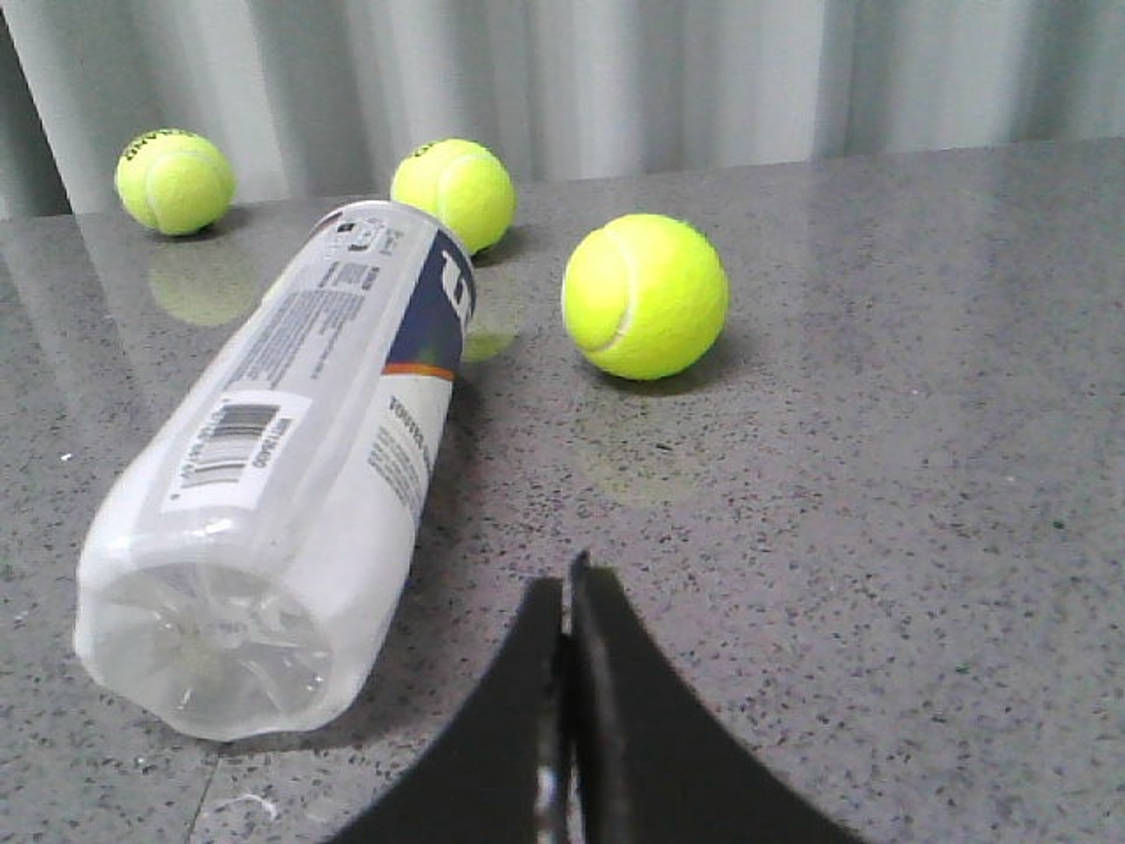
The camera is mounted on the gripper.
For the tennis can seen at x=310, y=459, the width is 6.9 centimeters.
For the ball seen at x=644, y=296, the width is 6.7 centimeters.
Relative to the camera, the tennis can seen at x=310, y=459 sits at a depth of 20.5 centimeters.
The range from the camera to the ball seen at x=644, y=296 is 32.3 centimeters.
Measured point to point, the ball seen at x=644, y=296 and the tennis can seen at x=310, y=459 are 15.8 centimeters apart.
